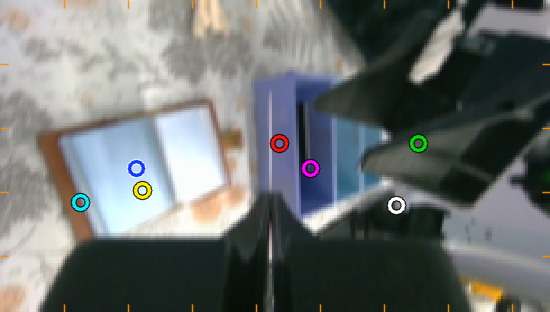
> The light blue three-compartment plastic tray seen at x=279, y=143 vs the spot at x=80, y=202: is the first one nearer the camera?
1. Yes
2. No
2
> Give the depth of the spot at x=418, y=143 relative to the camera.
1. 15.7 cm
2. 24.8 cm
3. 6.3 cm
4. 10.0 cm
1
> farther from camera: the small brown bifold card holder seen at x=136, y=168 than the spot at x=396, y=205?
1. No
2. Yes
1
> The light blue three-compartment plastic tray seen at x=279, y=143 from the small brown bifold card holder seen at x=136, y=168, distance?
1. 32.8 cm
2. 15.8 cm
2
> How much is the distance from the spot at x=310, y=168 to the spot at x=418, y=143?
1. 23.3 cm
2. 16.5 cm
1
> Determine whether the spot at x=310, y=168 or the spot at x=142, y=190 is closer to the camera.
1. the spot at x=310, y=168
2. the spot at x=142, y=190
2
